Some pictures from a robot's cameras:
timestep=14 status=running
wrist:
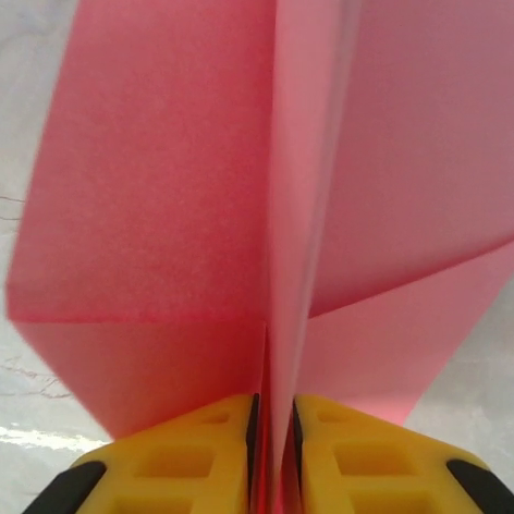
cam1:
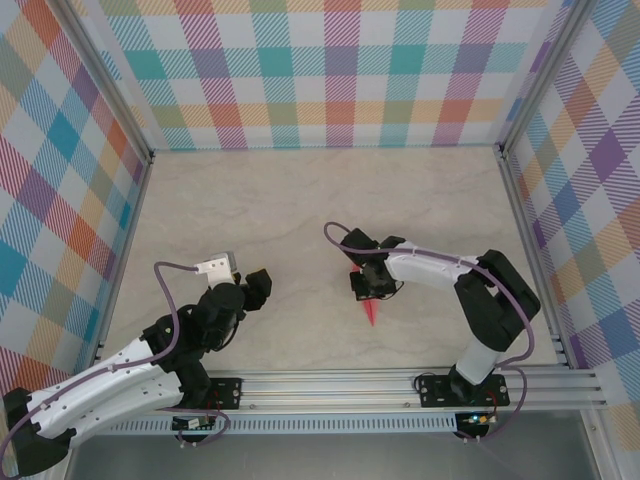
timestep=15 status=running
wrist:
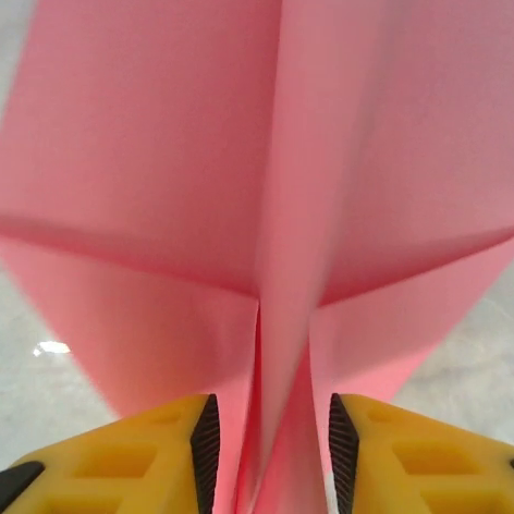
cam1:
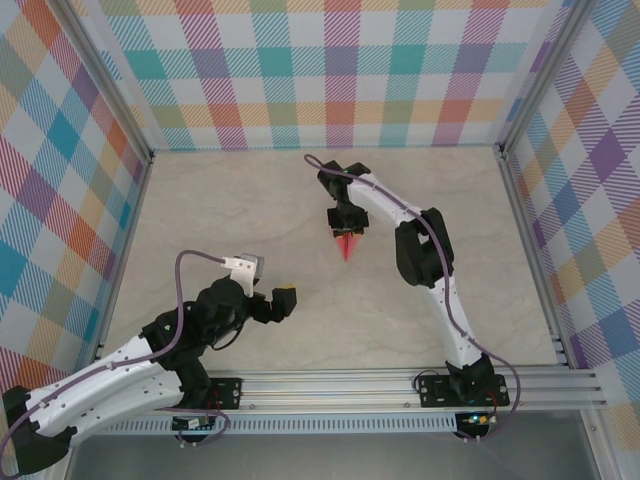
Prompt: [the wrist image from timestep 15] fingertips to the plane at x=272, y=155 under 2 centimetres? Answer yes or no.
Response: No

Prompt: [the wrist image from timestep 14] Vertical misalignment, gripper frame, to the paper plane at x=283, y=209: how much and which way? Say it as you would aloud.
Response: Up by four centimetres

